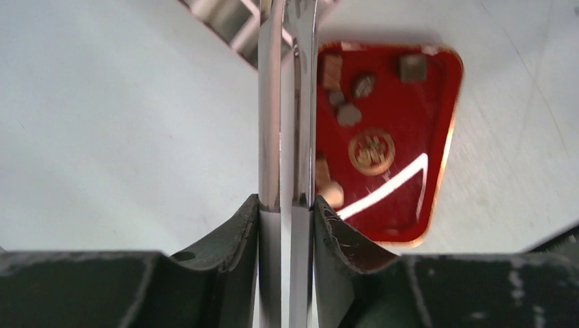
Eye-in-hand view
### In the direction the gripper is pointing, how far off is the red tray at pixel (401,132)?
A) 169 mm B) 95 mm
A)

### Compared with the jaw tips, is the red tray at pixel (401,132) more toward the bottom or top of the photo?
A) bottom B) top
B)

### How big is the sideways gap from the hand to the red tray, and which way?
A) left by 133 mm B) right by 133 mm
B)

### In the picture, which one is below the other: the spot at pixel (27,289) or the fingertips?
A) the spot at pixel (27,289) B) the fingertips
A)

